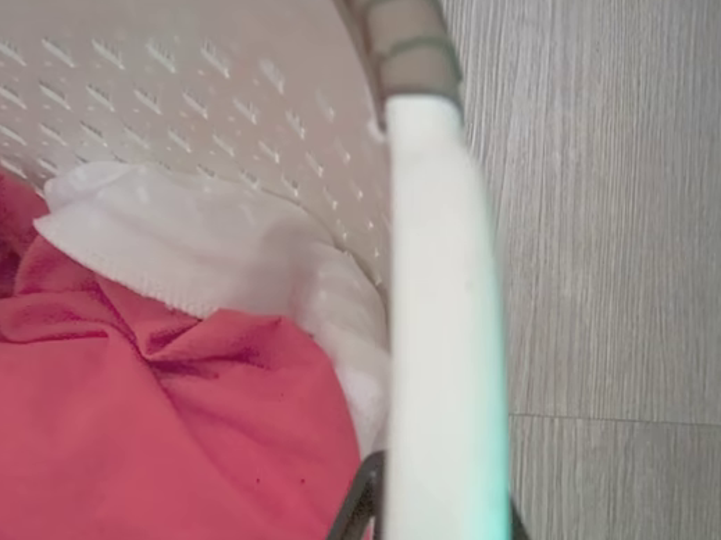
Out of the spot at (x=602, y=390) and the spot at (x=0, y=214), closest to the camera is the spot at (x=0, y=214).
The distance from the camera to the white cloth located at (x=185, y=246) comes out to 186 mm.
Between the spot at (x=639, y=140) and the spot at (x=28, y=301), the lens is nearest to the spot at (x=28, y=301).
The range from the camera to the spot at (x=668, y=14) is 423 mm.
